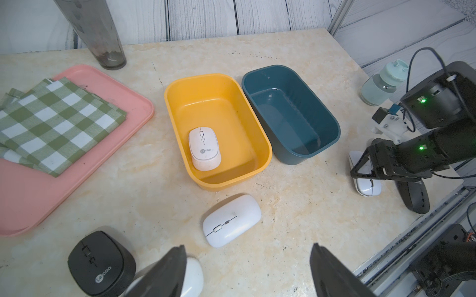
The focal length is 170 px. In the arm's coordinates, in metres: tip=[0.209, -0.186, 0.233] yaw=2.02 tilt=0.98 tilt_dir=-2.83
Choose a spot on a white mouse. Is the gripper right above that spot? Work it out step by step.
White mouse: pixel (227, 223)
Spot straight below the gripper: (217, 252)
Offset right in the picture ≈ 0.013 m
Offset up in the picture ≈ 0.040 m
Picture right, in the arm's axes = (cos(yaw), sin(yaw)) = (cos(2.02), sin(2.02)) = (-0.434, 0.901)
Picture up, in the arm's axes = (-sin(yaw), cos(yaw)) = (-0.901, -0.434)
Move = offset right × picture right + offset up × picture up = 0.013 × (-0.434, 0.901) + 0.040 × (-0.901, -0.434) = (-0.042, -0.006) m
Target = tip + move = (0.209, -0.186) + (-0.042, -0.006) = (0.167, -0.192) m
Length of the move = √((-0.042)² + (-0.006)²) = 0.042 m
Lined up (within 0.02 m)? 0.042 ≥ 0.02, so no
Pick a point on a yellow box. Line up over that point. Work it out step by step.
Yellow box: pixel (205, 100)
Spot straight below the gripper: (217, 252)
Offset right in the picture ≈ -0.051 m
Offset up in the picture ≈ 0.309 m
Picture right, in the arm's axes = (cos(yaw), sin(yaw)) = (cos(2.02), sin(2.02)) = (-0.434, 0.901)
Picture up, in the arm's axes = (-sin(yaw), cos(yaw)) = (-0.901, -0.434)
Move = offset right × picture right + offset up × picture up = -0.051 × (-0.434, 0.901) + 0.309 × (-0.901, -0.434) = (-0.256, -0.180) m
Target = tip + move = (0.209, -0.186) + (-0.256, -0.180) = (-0.047, -0.366) m
Length of the move = √((-0.256)² + (-0.180)²) = 0.313 m
Lined up already (within 0.02 m)? 0.313 ≥ 0.02, so no
